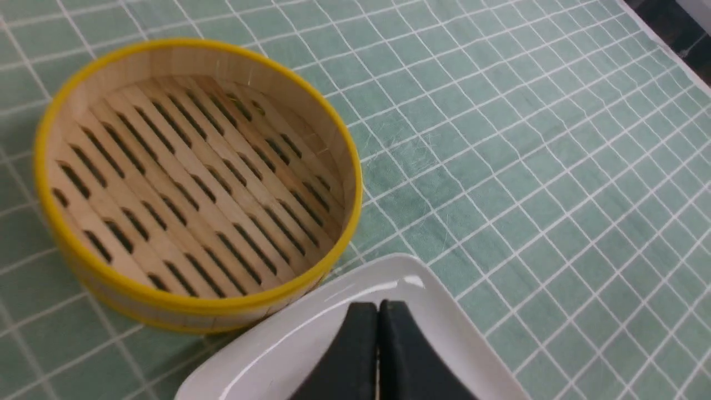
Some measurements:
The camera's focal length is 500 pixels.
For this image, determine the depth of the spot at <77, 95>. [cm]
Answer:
I'd say 33.6 cm.
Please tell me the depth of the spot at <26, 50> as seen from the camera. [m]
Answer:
It's 0.397 m away.
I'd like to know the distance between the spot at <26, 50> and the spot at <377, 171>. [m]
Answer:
Around 0.303 m.
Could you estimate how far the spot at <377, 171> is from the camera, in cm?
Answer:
Maybe 46.8 cm.
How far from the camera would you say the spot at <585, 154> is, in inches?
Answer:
I'd say 23.1 in.
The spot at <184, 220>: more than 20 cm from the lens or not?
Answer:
yes
